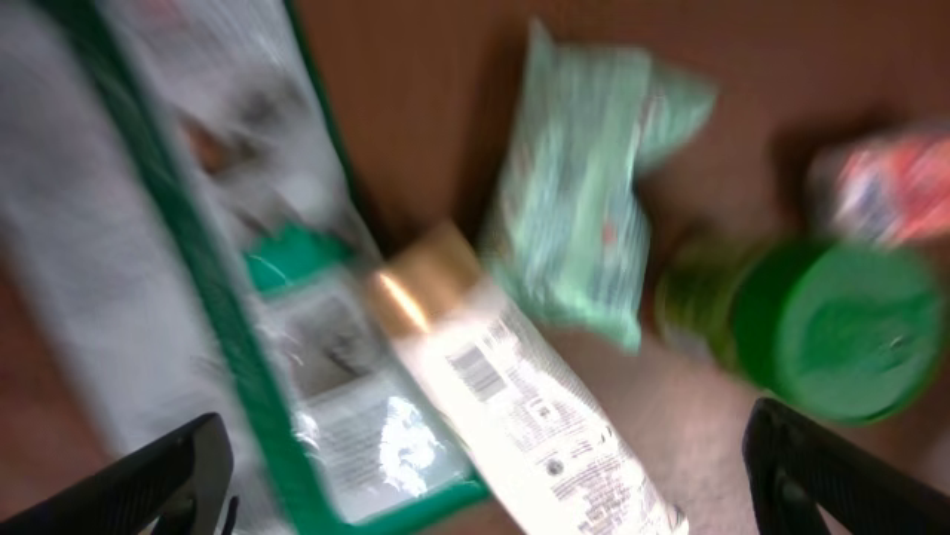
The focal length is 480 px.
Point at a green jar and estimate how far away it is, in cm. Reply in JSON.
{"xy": [812, 314], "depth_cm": 16.2}
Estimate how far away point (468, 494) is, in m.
0.226
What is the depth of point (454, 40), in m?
0.220
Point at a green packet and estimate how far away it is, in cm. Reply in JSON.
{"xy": [615, 109], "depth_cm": 19.3}
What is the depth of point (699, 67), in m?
0.239
